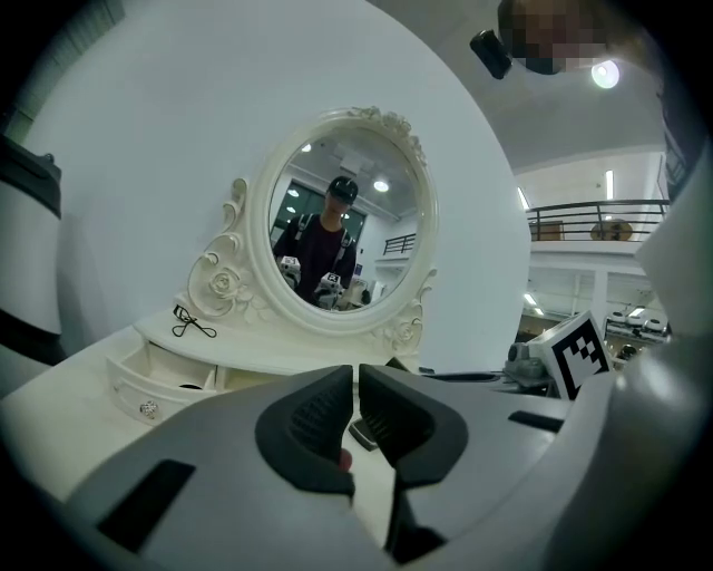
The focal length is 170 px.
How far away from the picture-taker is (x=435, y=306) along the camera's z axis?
1.888 ft

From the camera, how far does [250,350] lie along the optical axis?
0.290m

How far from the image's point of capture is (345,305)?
46.3cm

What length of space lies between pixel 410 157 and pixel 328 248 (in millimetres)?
428

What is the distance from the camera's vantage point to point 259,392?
0.204ft

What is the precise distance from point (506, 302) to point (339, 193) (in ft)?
4.062

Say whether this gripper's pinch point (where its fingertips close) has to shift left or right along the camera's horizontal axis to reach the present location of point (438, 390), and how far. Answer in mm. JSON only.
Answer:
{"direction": "right", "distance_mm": 29}

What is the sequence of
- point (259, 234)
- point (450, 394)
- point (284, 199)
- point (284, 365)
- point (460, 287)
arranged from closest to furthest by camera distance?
point (450, 394), point (284, 365), point (259, 234), point (284, 199), point (460, 287)

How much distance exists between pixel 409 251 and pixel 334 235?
0.860ft

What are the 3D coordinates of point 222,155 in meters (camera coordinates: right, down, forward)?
(-0.331, -0.319, 0.293)

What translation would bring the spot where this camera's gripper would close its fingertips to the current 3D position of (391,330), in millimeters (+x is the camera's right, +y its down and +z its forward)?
(103, 90, 389)

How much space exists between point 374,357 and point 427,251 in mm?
381

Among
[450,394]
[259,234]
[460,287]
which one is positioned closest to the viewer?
[450,394]

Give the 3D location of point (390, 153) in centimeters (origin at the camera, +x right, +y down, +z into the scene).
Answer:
(11.8, -44.0, 48.0)

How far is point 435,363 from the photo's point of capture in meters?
0.619

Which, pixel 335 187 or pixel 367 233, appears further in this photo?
pixel 367 233

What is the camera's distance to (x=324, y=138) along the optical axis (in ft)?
1.276

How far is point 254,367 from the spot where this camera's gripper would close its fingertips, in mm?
250

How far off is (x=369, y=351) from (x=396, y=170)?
597 mm

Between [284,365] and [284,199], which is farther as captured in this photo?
[284,199]

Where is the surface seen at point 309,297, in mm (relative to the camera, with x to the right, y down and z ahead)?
(-116, 34, 416)

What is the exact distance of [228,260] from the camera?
31.8 centimetres

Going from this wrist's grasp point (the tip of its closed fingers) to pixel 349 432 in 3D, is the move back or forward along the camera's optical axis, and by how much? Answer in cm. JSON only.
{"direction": "forward", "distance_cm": 16.0}

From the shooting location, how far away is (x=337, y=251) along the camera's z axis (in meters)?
0.454

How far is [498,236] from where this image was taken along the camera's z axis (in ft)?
2.576

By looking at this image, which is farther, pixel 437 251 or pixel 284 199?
pixel 437 251

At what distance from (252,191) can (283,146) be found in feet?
0.465
